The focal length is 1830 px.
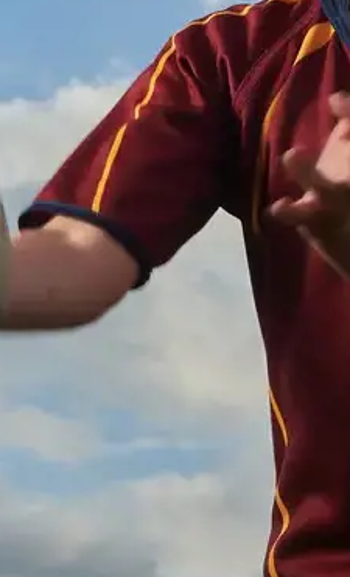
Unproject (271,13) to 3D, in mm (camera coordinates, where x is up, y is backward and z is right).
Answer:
(661, -4381, 232)

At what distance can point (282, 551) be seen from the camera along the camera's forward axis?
4036 mm

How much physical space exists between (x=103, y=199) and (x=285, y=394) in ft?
1.93

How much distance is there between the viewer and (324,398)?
3.94 metres

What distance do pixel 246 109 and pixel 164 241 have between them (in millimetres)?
366

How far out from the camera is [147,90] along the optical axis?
429 centimetres

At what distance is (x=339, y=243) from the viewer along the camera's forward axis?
338cm

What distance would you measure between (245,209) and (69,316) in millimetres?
528

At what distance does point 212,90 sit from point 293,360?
2.20 ft

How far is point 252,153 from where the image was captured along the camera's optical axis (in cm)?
417

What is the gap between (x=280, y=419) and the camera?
4.07 metres

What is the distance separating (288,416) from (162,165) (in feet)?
2.05

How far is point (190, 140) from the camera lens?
416 centimetres

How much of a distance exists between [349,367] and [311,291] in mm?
190

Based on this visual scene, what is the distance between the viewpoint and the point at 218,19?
4.38 metres

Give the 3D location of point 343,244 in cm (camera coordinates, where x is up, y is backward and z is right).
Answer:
(8, -339, 31)

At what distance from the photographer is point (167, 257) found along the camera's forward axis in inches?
163

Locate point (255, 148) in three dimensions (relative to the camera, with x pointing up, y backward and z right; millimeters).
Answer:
(319, -4169, 184)
